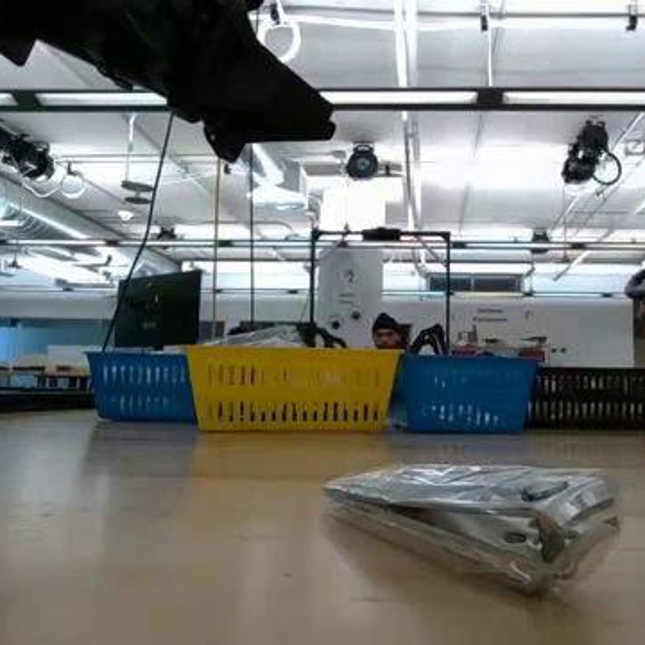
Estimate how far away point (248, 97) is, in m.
0.342
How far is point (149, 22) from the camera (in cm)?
28.0
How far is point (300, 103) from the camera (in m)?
0.352
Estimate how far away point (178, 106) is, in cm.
38.1
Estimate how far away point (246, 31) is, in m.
0.341
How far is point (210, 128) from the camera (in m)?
0.411
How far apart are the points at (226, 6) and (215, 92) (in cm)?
4.6
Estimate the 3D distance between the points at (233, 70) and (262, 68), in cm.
1.7
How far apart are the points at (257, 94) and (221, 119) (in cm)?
6.4
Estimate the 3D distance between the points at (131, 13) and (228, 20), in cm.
6.1
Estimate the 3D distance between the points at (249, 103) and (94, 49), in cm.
9.7
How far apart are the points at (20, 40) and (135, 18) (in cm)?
15.2
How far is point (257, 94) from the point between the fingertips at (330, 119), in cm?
5.0
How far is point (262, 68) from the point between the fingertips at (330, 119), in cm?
5.0
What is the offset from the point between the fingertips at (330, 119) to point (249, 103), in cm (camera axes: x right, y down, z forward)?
-4.4, 0.0, -2.8
